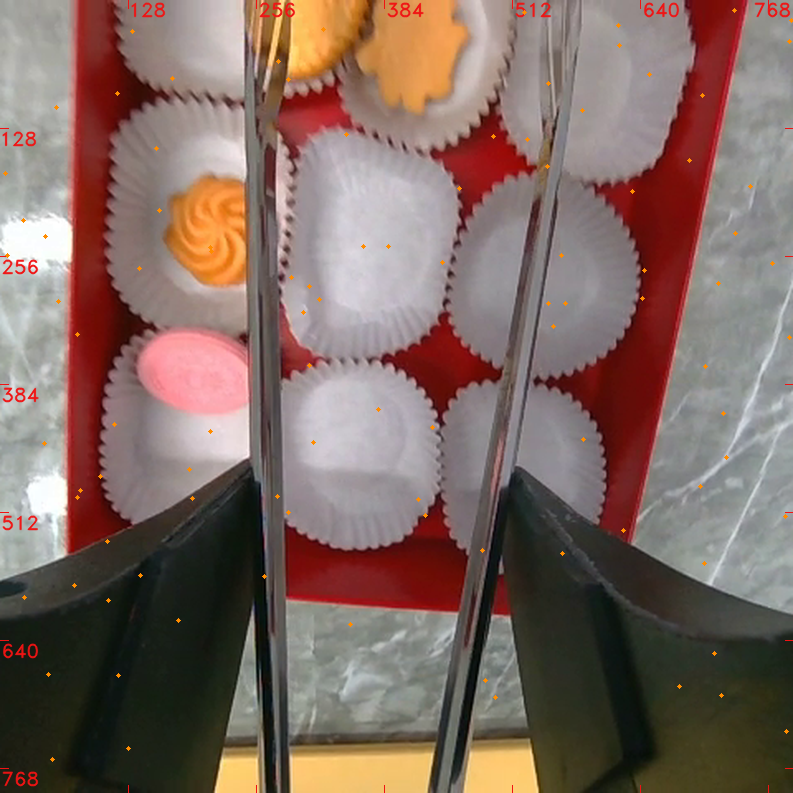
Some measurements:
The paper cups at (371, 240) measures 5.8 cm across.
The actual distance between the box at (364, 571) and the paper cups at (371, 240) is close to 12.6 cm.
